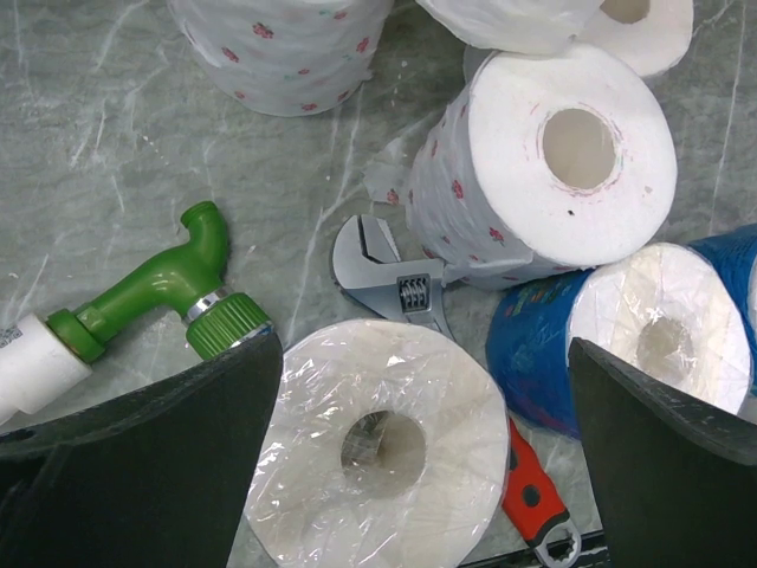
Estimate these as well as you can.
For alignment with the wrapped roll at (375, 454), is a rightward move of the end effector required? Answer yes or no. no
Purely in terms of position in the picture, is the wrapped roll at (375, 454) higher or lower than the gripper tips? lower
